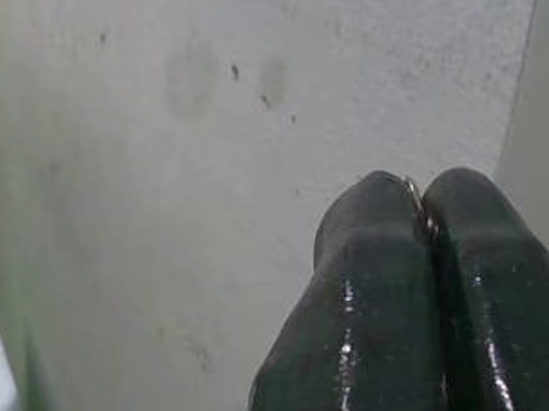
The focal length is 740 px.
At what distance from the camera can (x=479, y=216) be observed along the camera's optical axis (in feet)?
0.26

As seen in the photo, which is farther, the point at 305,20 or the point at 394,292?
the point at 305,20

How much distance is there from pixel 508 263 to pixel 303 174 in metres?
0.26

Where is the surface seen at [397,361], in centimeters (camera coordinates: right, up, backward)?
(1.1, -1.3, -6.4)

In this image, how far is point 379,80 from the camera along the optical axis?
0.889 ft

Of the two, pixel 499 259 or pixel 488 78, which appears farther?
pixel 488 78

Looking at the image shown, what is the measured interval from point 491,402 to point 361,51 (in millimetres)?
231

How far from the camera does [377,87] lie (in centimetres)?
27.3

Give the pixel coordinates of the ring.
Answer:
[428, 218]

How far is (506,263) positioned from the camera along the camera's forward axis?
0.07 m

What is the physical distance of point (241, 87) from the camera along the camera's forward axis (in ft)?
1.23

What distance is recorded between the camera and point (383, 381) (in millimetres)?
62

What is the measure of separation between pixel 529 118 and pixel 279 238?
17.2 cm

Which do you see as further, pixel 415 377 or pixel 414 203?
pixel 414 203

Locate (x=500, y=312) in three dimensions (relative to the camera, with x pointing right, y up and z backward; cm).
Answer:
(2.1, -1.0, -6.6)

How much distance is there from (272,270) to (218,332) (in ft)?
0.29

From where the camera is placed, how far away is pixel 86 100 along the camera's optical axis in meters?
0.64

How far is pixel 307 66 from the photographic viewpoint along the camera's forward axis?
0.32m
